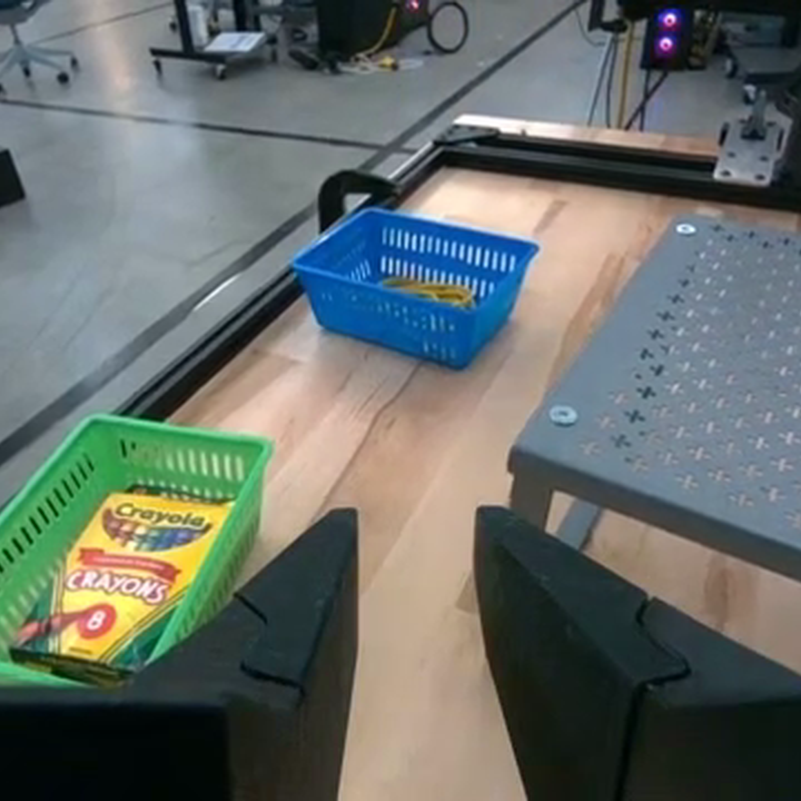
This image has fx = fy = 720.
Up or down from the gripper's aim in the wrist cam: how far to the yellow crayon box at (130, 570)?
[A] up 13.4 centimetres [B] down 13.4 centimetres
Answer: B
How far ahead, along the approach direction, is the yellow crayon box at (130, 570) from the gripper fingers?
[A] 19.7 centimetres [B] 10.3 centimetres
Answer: A
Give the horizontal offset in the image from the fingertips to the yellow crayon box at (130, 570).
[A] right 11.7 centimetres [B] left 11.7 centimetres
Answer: B
